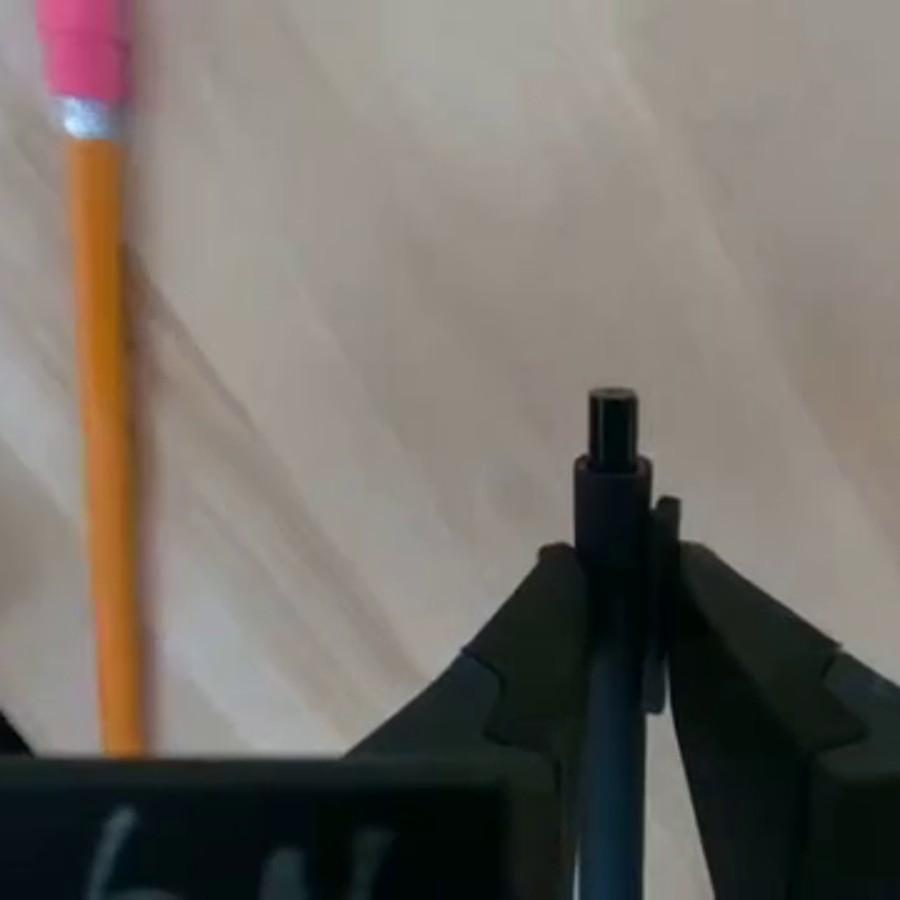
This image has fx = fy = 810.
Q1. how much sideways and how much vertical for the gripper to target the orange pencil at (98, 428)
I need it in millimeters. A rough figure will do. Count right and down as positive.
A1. [-98, -4]

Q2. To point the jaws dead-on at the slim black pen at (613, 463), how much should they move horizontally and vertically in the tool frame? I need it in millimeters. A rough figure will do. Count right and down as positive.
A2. [-3, -20]

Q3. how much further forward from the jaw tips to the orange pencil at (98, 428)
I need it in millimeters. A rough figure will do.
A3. 51

